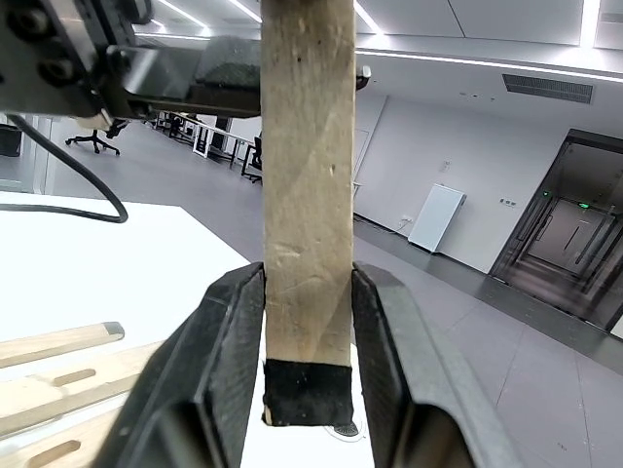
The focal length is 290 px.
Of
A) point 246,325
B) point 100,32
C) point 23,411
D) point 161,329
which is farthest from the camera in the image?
point 161,329

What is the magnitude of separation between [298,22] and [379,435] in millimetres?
113

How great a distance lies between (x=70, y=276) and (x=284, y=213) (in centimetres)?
45.0

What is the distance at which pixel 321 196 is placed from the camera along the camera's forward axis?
94 millimetres

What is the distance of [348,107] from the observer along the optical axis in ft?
0.301

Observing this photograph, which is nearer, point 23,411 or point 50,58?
point 50,58

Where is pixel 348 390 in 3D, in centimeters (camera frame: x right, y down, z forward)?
(1.3, 4.6, 9.9)

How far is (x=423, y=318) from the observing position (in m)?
0.066

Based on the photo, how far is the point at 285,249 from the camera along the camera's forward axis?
9.6 centimetres

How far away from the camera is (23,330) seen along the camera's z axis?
302 mm

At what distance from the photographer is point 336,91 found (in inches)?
3.59

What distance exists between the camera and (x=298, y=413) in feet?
0.326

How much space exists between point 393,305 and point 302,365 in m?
0.045

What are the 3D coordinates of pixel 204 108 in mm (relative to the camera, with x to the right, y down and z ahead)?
(-40, -54, 113)

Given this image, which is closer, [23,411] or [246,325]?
[246,325]

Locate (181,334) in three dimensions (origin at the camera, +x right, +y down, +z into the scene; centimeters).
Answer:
(-2.8, 1.8, 6.4)

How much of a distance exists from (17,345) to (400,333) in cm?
36.8

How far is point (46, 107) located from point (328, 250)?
11.7 centimetres

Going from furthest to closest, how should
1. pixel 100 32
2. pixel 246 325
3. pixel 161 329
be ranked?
pixel 161 329
pixel 100 32
pixel 246 325

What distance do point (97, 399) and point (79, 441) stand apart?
0.134 ft

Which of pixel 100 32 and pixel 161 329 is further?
pixel 161 329

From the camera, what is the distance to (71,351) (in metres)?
0.305

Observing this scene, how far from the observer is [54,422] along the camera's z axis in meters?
0.232
